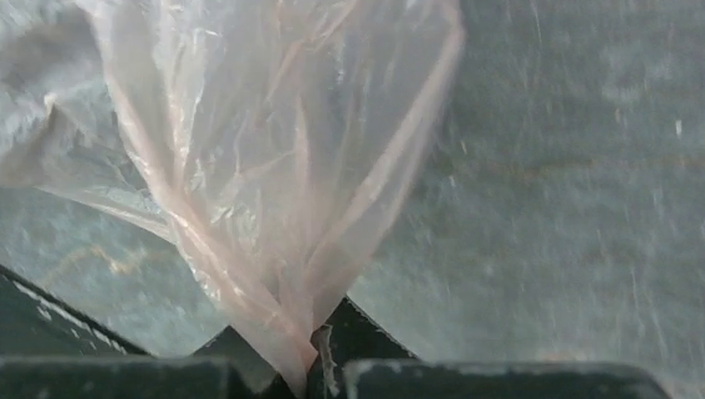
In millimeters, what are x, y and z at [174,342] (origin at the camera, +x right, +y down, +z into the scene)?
(-130, 105, 383)

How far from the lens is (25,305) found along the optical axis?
0.426 meters

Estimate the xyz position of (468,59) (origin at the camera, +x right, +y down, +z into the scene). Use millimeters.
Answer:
(79, -97, 378)

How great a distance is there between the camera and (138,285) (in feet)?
1.322

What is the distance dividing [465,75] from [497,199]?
9.1 centimetres

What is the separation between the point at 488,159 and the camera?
14.04 inches

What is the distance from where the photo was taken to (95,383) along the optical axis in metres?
0.031

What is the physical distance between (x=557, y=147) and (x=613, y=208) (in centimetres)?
4.9

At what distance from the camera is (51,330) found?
0.412 metres

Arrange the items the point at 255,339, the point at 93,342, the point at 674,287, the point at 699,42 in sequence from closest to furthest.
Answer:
1. the point at 255,339
2. the point at 674,287
3. the point at 699,42
4. the point at 93,342

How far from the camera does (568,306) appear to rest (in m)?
0.322

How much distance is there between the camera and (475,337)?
0.331 m

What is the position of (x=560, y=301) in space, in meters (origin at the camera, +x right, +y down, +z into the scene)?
(0.121, 0.060, 0.324)

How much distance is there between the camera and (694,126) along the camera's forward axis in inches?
12.97

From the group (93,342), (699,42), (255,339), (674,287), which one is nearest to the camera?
(255,339)

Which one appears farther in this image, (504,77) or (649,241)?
(504,77)

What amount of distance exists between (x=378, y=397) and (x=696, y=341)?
33.2 cm

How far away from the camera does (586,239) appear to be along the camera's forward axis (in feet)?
1.079

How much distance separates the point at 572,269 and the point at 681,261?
56mm

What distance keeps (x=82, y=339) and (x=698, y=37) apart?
1.551 ft

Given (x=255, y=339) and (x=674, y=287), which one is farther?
(x=674, y=287)

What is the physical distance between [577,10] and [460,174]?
133 millimetres

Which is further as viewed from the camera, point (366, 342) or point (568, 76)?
point (568, 76)
